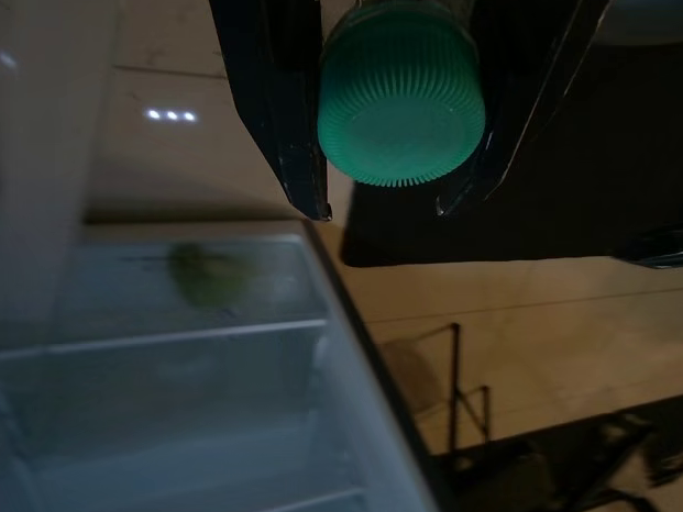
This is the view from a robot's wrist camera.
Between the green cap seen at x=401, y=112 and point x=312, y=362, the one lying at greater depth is point x=312, y=362.
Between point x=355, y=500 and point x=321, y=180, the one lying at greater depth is point x=355, y=500.
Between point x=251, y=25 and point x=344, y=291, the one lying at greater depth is point x=344, y=291.
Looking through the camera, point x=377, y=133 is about 0.075 metres away.
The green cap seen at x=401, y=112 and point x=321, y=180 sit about 0.025 metres from each other.
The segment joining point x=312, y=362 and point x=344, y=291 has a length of 0.153 metres.
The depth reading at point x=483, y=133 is 0.079 metres.
